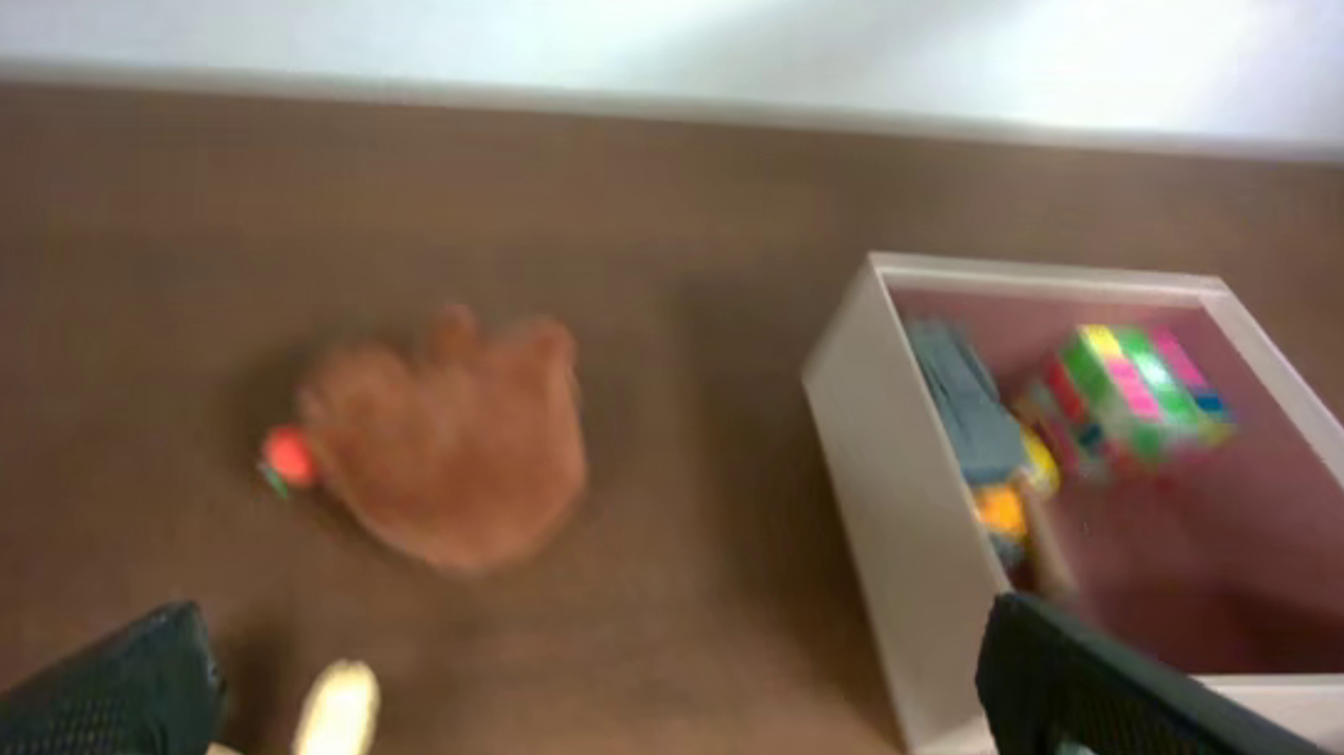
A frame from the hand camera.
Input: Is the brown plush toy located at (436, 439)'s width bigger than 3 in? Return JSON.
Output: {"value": true}
